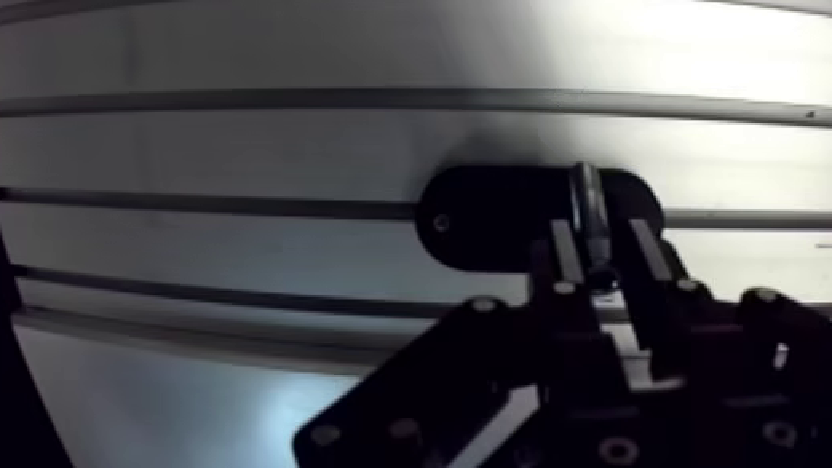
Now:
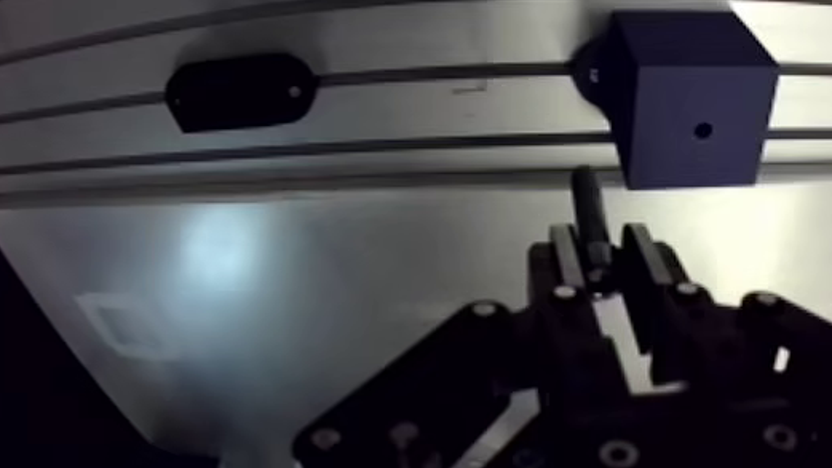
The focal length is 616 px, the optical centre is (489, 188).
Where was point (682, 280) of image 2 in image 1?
on the gripper
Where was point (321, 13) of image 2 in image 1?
[690, 121]
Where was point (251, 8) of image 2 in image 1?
[582, 99]
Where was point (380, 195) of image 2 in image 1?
hidden
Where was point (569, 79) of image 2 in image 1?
out of view
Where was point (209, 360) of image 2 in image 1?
out of view
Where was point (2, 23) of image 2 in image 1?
[132, 45]
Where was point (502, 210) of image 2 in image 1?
hidden
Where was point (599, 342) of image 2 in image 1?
on the gripper
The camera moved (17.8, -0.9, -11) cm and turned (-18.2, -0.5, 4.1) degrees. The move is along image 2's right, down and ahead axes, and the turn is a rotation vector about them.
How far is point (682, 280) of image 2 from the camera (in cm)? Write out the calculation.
Same point in image 1: it moves with the camera, so can't triangulate
Estimated depth ~ 14.3 cm
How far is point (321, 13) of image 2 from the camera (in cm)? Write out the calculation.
Same point in image 1: (690, 121)
Lens distortion: too large to triangulate
Estimated depth ~ 33.4 cm
